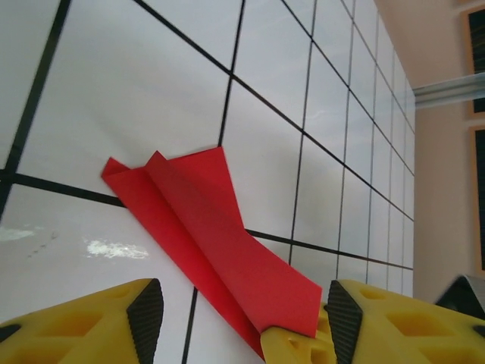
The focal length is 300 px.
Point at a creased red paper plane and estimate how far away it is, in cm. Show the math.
Location: (180, 199)
Endpoints: (154, 154), (307, 335)
Apparent size = √((307 − 154)² + (335 − 154)²) = 237 px
Actual size ≈ 13.0 cm
Distance from the camera = focal length × actual size ÷ apparent size = 300 × 13.0 ÷ 237 = 16.5 cm
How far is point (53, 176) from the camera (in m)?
0.117
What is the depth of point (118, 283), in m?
0.136
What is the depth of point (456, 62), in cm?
62.0
